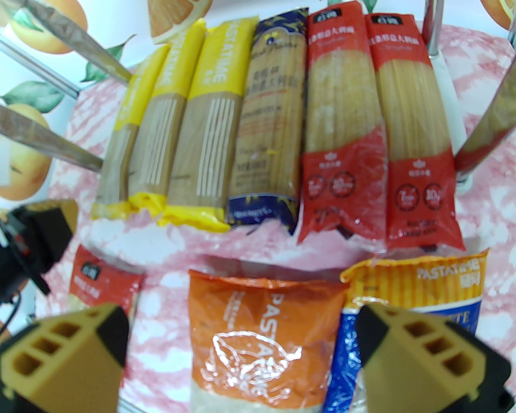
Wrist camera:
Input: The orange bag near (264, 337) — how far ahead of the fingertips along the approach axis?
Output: 9.0cm.
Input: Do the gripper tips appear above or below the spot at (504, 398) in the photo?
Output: Above.
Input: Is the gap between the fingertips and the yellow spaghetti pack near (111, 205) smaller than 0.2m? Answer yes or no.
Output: No.
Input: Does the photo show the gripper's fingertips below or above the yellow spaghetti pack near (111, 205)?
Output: Below.
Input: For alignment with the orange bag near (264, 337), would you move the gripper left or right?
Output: Right.
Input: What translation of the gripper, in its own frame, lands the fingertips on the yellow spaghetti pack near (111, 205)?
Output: Left by 16.4cm / down by 6.8cm / forward by 20.9cm.
